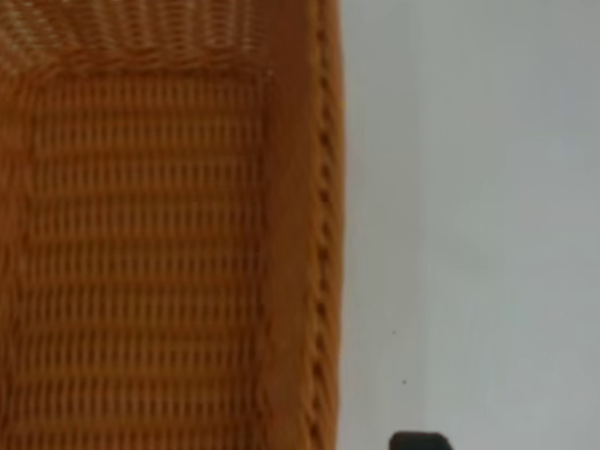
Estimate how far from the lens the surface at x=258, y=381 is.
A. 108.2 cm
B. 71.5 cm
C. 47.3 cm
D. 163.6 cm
C
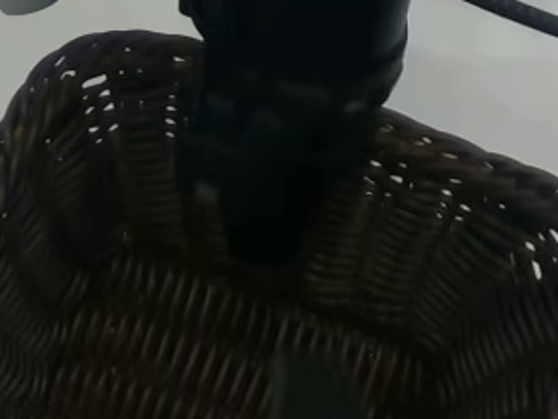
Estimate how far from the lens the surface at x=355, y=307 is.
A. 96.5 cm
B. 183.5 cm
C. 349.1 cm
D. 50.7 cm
D
